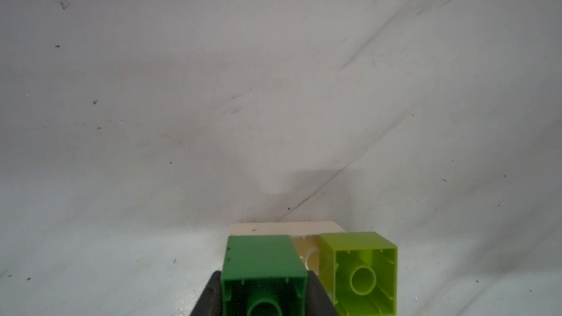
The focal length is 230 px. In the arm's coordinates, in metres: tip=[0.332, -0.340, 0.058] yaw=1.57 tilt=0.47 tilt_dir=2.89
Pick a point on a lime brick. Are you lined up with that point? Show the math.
Lime brick: at (361, 274)
Where the gripper would land: (265, 285)
Gap right in the image ≈ 0.046 m
Gap up in the image ≈ -0.003 m
Image right, in the arm's axes = (cos(yaw), sin(yaw)) = (cos(1.57), sin(1.57)) = (0.001, 1.000)
Image up, in the arm's axes = (-sin(yaw), cos(yaw)) = (-1.000, 0.001)
Move = gap right × image right + gap up × image up = 0.046 × (0.001, 1.000) + (-0.003) × (-1.000, 0.001) = (0.003, 0.046) m
New position = tip + move = (0.332, -0.340) + (0.003, 0.046) = (0.335, -0.294) m
Length of the move = √(0.003² + 0.046²) = 0.046 m
Lined up (within 0.02 m)? 0.046 ≥ 0.02, so no
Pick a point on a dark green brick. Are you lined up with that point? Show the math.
Dark green brick: at (259, 256)
Where the gripper would land: (265, 285)
Gap right in the image ≈ -0.002 m
Gap up in the image ≈ 0.011 m
Image right, in the arm's axes = (cos(yaw), sin(yaw)) = (cos(1.57), sin(1.57)) = (0.001, 1.000)
Image up, in the arm's axes = (-sin(yaw), cos(yaw)) = (-1.000, 0.001)
Move = gap right × image right + gap up × image up = -0.002 × (0.001, 1.000) + 0.011 × (-1.000, 0.001) = (-0.011, -0.002) m
New position = tip + move = (0.332, -0.340) + (-0.011, -0.002) = (0.321, -0.342) m
Length of the move = √((-0.011)² + (-0.002)²) = 0.011 m
Lined up (within 0.02 m)? 0.011 < 0.02, so yes
